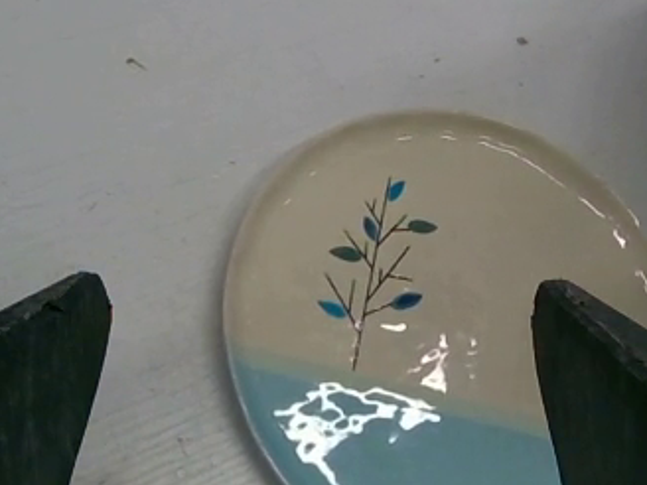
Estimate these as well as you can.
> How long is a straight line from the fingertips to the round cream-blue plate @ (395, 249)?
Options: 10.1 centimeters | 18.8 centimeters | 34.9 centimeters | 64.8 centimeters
18.8 centimeters
